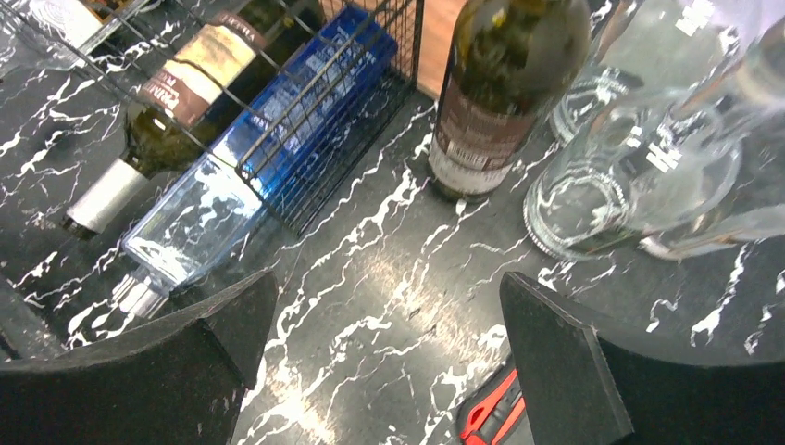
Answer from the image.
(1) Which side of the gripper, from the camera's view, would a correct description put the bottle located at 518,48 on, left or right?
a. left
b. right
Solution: b. right
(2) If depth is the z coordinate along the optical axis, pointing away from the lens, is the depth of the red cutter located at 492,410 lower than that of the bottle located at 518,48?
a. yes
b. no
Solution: b. no
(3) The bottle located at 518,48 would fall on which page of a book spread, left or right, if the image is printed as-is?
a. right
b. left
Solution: a. right
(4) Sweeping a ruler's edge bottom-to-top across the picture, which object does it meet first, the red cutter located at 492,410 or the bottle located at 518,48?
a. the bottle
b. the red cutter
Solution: b. the red cutter
